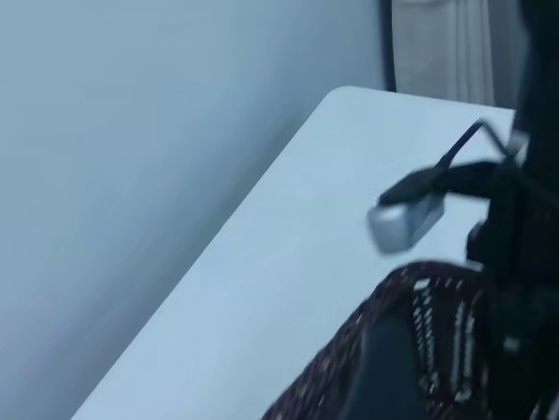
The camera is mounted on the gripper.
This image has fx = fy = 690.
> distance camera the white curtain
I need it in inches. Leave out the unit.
50.4
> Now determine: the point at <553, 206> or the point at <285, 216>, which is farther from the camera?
point at <285, 216>
